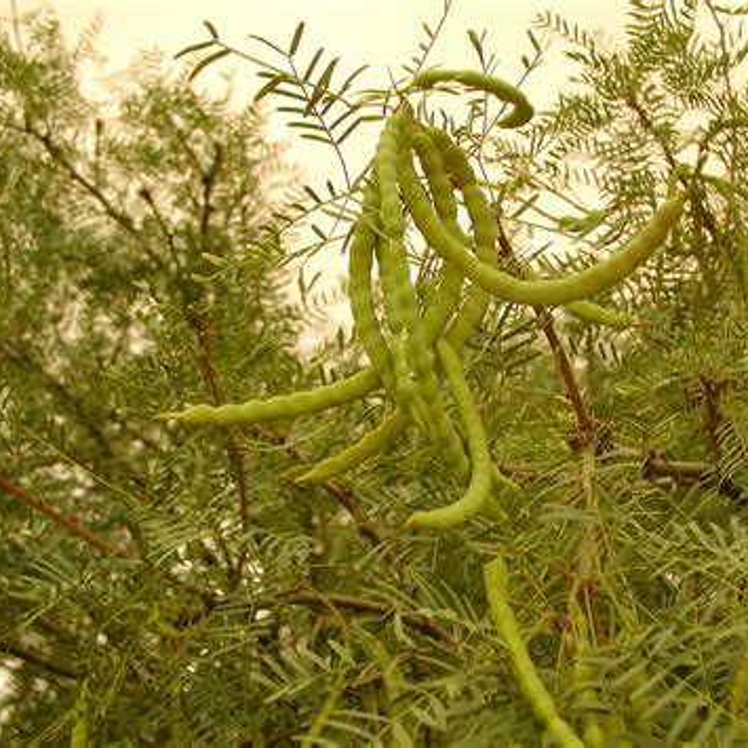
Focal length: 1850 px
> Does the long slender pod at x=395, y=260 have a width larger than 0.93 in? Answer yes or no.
No
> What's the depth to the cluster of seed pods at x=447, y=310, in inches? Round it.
Approximately 29 in
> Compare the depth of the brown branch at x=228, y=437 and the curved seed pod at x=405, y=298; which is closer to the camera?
The curved seed pod
